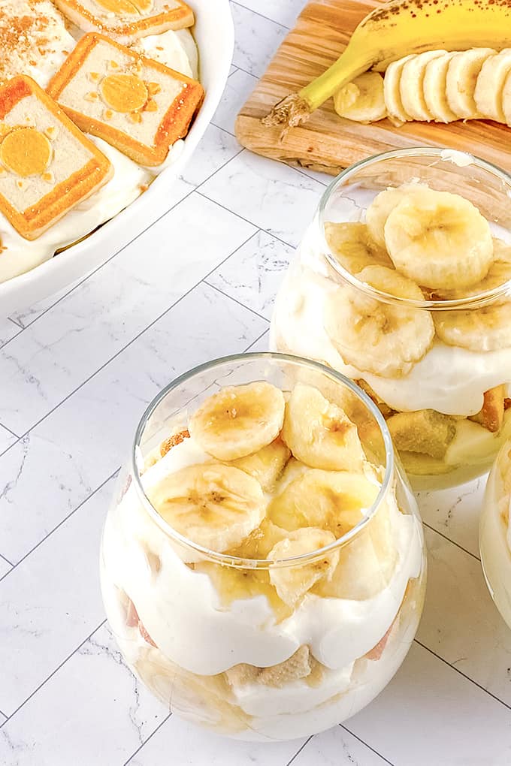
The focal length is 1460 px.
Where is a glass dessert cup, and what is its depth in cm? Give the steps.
Pixel: (266, 577)
Edge pixels: (263, 740), (266, 354)
Span in pixels = √((266 - 263)² + (740 - 354)²) = 386 px
Physical span ≈ 9.7 cm
Depth = focal length · physical span / span in pixels = 1460 · 9.7 / 386 = 36.7 cm
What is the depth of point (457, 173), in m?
0.457
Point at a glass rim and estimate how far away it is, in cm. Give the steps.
Pixel: (261, 561)
Edge pixels: (134, 475), (391, 450)
Span in pixels = √((391 - 134)² + (475 - 450)²) = 258 px
Physical span ≈ 6.4 cm
Depth = focal length · physical span / span in pixels = 1460 · 6.4 / 258 = 36.2 cm
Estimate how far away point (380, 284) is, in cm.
41.3
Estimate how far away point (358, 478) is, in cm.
37.3
